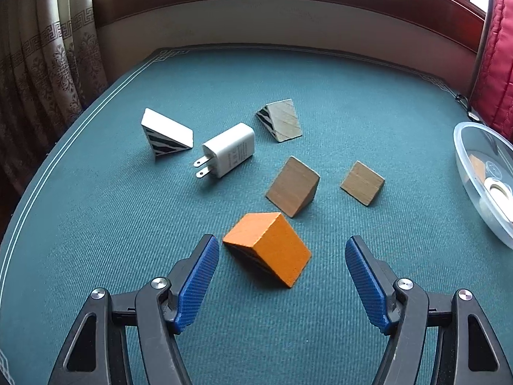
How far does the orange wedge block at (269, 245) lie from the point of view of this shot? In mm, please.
129 mm
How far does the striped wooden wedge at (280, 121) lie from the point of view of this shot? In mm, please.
227 mm
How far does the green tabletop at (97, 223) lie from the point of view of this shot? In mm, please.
147 mm
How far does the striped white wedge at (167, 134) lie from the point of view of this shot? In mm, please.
194 mm
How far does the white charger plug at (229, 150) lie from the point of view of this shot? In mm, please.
178 mm
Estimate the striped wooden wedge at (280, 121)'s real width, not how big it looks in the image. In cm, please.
3.7 cm
